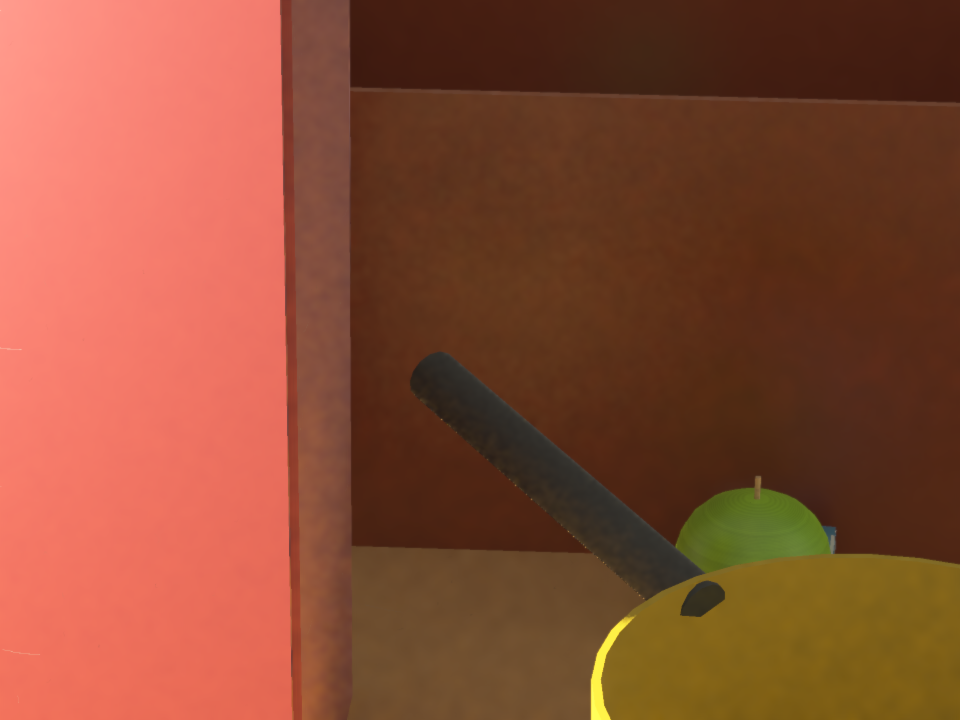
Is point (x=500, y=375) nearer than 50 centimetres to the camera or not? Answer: No.
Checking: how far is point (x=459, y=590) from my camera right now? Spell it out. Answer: One hundred fifteen centimetres.
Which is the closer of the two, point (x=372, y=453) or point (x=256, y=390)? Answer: Point (x=256, y=390).
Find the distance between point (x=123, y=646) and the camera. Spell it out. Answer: Eighty-eight centimetres.
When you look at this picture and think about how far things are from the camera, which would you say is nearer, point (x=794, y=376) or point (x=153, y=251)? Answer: Point (x=153, y=251).
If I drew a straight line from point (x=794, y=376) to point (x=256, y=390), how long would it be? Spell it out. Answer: Thirty-seven centimetres.
